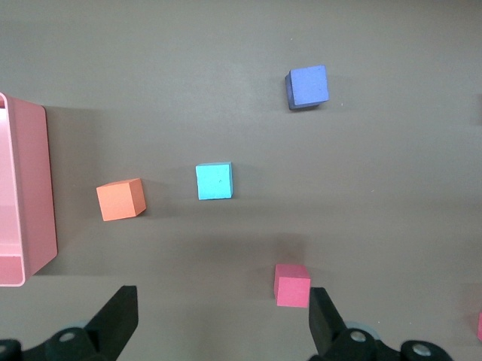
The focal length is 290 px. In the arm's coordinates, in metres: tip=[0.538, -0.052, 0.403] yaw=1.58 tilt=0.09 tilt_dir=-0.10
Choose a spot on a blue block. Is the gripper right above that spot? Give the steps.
Blue block: pixel (306, 83)
Spot straight below the gripper: (240, 178)
Offset right in the image ≈ 0.117 m
Offset up in the image ≈ 0.168 m
Image right, in the arm's axes = (cos(yaw), sin(yaw)) = (cos(1.58), sin(1.58)) = (-0.009, 1.000)
Image up, in the arm's axes = (-sin(yaw), cos(yaw)) = (-1.000, -0.009)
Move = offset right × image right + offset up × image up = 0.117 × (-0.009, 1.000) + 0.168 × (-1.000, -0.009) = (-0.169, 0.115) m
Goal = tip + move = (0.538, -0.052) + (-0.169, 0.115) = (0.369, 0.063) m
Distance to move = √((-0.169)² + 0.115²) = 0.204 m
Lined up (within 0.02 m)? 0.204 ≥ 0.02, so no
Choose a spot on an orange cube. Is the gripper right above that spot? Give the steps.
Orange cube: pixel (121, 198)
Spot straight below the gripper: (240, 178)
Offset right in the image ≈ -0.208 m
Offset up in the image ≈ -0.023 m
Image right, in the arm's axes = (cos(yaw), sin(yaw)) = (cos(1.58), sin(1.58)) = (-0.009, 1.000)
Image up, in the arm's axes = (-sin(yaw), cos(yaw)) = (-1.000, -0.009)
Move = offset right × image right + offset up × image up = -0.208 × (-0.009, 1.000) + (-0.023) × (-1.000, -0.009) = (0.025, -0.208) m
Goal = tip + move = (0.538, -0.052) + (0.025, -0.208) = (0.563, -0.260) m
Distance to move = √(0.025² + (-0.208)²) = 0.209 m
Lined up (within 0.02 m)? 0.209 ≥ 0.02, so no
